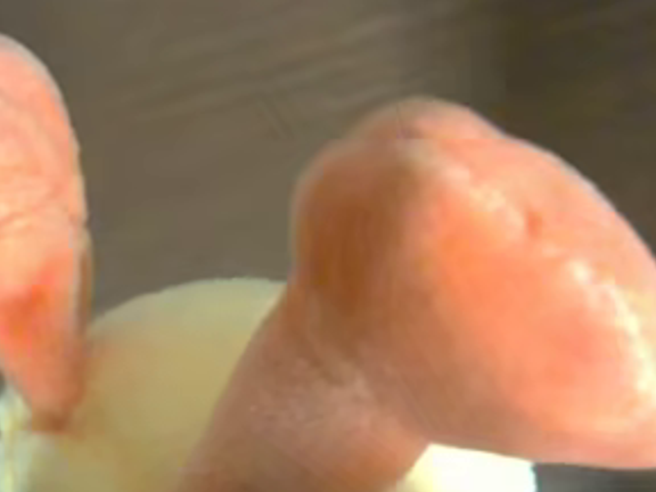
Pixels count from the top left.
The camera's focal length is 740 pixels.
Less than 13cm between the lens and the spot at <108, 169>? (Y/N)
Answer: N
The spot at <233, 92> is how far from the spot at <570, 108>?
Answer: 10.3cm
Work out which of the spot at <21, 151> and the spot at <233, 92> is closer to the camera.
Answer: the spot at <21, 151>
distance from camera to the spot at <92, 99>?
Answer: 23.9cm
i need the depth for the spot at <570, 108>
Answer: 23.1cm
Please tell me the depth of the spot at <358, 5> as seen from the camera.
Answer: 23.2cm
camera to the spot at <292, 124> distance pls
Answer: 23.6cm
Judging from the image, how far is the spot at <108, 169> from the spot at <358, 5>?
Answer: 9.6cm
